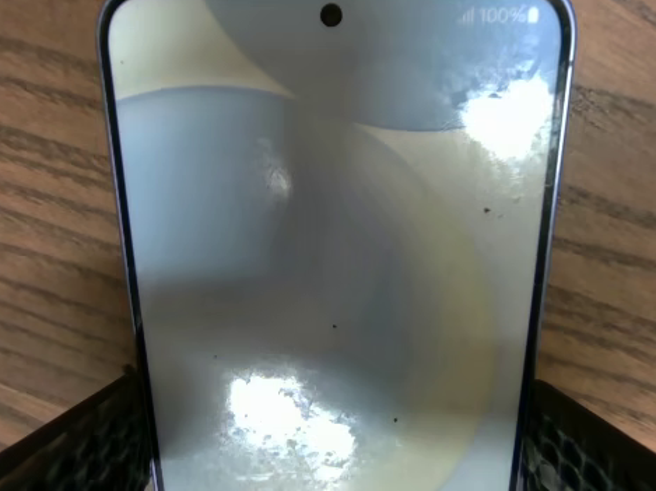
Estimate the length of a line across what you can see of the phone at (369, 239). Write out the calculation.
Real size ≈ 7.6 cm
Edge pixels: (123, 239), (548, 239)
Apparent size = 548 - 123 = 425 px
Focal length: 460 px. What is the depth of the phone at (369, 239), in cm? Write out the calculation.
Distance = focal length · real size / apparent size = 460 · 7.6 / 425 = 8.2 cm
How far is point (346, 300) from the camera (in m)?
0.082
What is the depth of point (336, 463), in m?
0.091
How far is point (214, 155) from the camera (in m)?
0.077
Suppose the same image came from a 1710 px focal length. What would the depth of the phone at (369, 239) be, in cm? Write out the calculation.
Distance = focal length · real size / apparent size = 1710 · 7.6 / 425 = 30.6 cm
